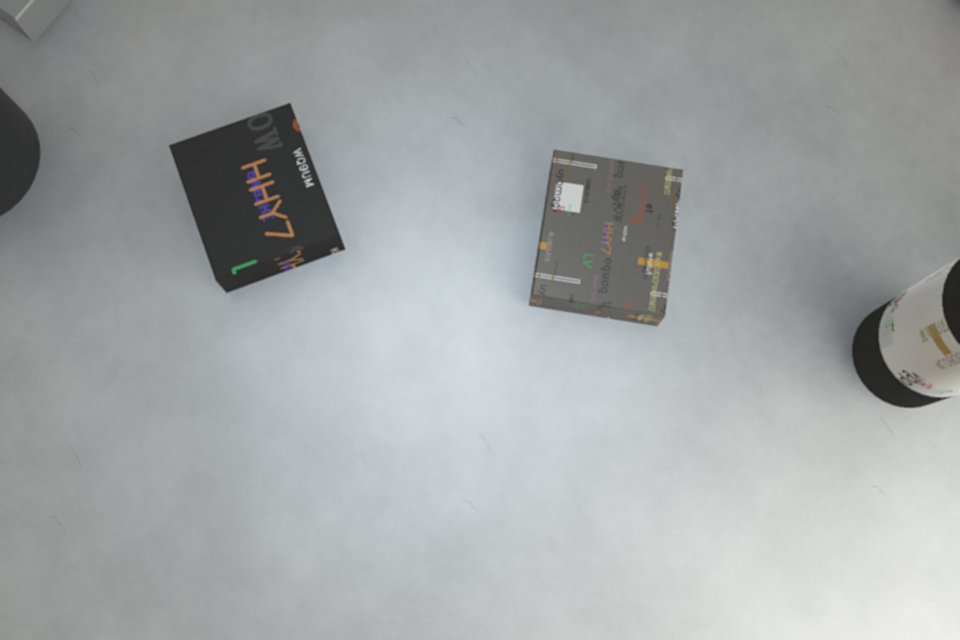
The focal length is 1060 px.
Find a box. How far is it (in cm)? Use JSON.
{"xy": [607, 238], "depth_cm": 57.9}
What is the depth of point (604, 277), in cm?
57.4
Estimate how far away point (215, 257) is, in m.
0.57
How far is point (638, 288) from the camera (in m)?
0.57
